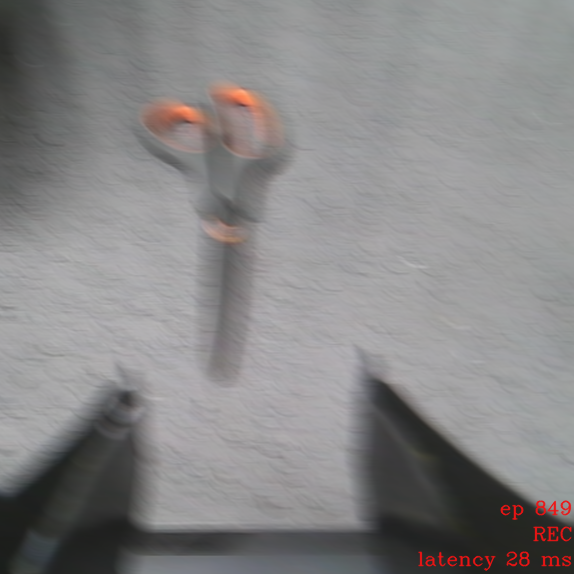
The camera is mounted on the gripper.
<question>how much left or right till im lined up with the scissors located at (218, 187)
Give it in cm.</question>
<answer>I'd say 1.5 centimetres to the left.</answer>
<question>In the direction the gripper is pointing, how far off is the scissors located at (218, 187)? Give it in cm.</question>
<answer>22.2 centimetres ahead.</answer>
